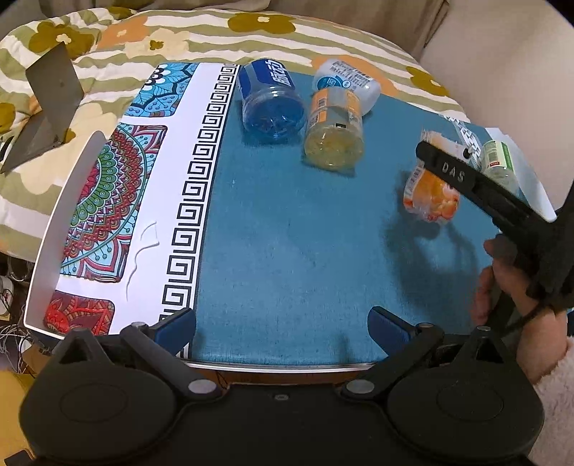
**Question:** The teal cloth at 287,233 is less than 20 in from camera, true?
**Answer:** Yes.

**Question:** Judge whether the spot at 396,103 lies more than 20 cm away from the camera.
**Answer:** Yes.

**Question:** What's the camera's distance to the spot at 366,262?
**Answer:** Depth: 23.2 cm.

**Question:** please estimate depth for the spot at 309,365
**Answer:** Depth: 18.7 cm.

